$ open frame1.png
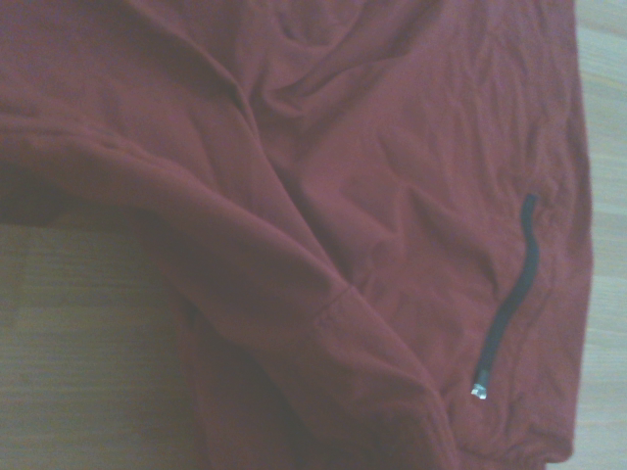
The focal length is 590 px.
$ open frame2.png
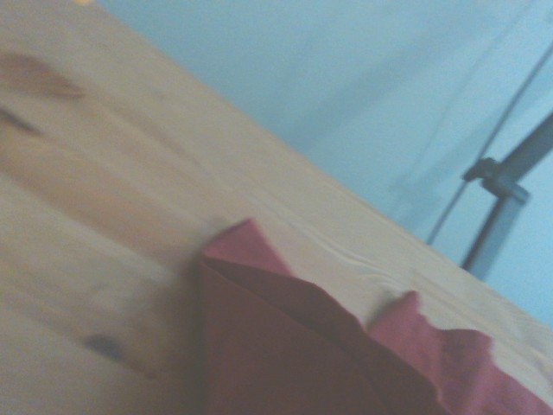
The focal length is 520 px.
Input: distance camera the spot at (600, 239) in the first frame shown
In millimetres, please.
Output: ~394 mm
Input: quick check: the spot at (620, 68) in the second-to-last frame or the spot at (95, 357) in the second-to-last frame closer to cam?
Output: The spot at (95, 357) in the second-to-last frame
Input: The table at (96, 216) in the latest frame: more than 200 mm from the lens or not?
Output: Yes
